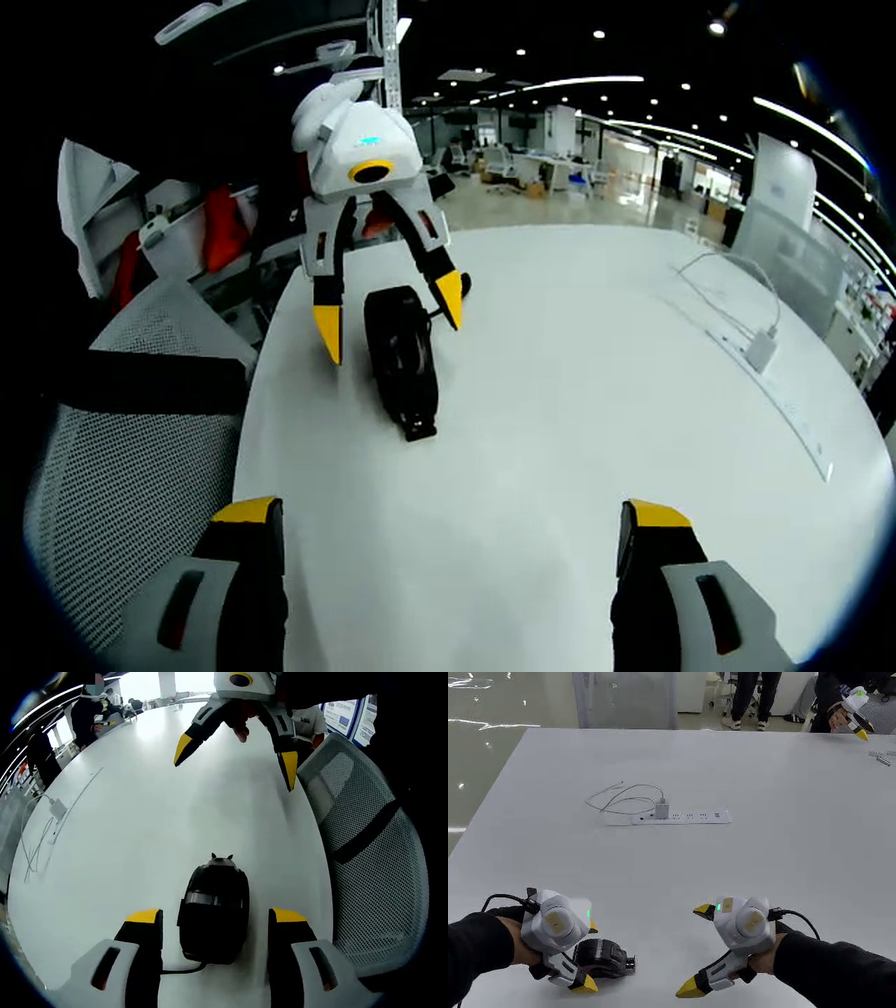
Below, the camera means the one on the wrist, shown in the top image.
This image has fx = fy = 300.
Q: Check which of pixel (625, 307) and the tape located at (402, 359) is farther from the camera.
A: Pixel (625, 307) is farther.
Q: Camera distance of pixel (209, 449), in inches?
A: Looks like 8.1 in.
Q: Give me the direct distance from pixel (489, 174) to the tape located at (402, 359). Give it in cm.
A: Best guess: 463.5 cm.
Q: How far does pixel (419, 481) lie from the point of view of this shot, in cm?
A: It's 19.0 cm away.
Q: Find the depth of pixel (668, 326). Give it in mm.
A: I'd say 299 mm.
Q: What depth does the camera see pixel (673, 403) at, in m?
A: Approximately 0.217 m.
